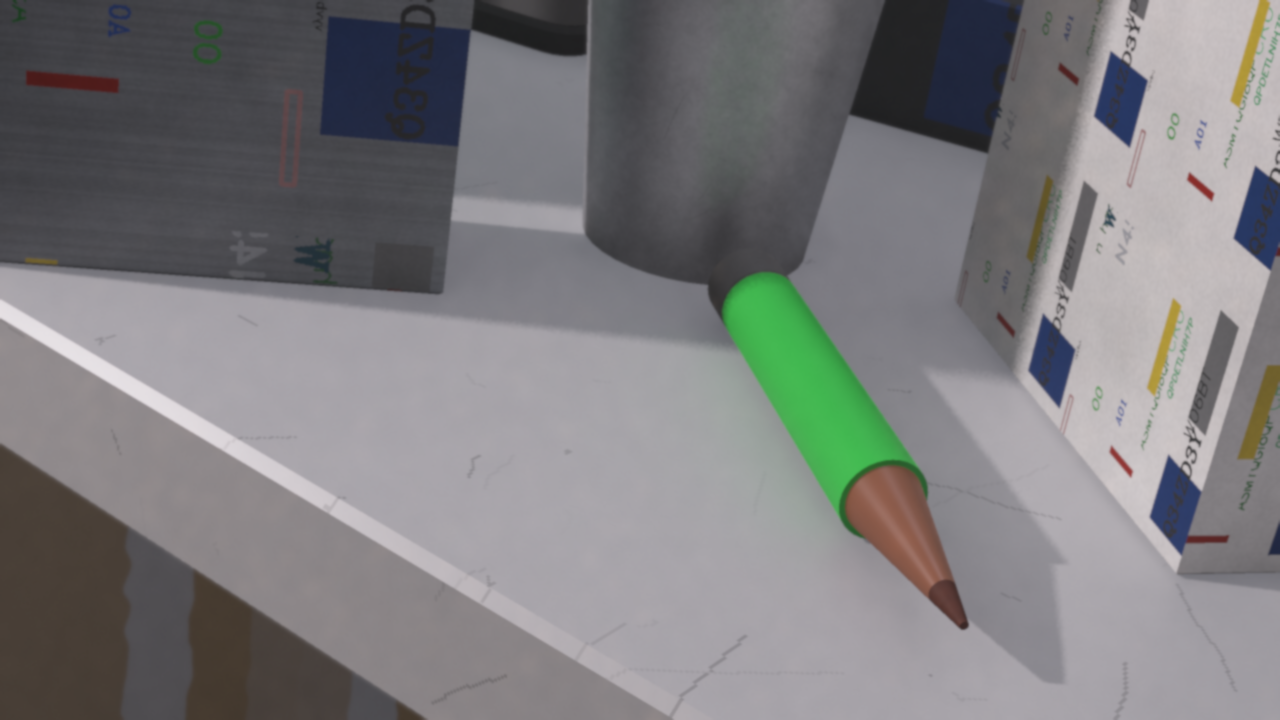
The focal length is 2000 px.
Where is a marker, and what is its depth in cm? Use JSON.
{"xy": [833, 422], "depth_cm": 33.2}
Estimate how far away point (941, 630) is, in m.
0.31
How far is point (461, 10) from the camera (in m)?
0.36
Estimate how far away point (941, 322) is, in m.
0.41
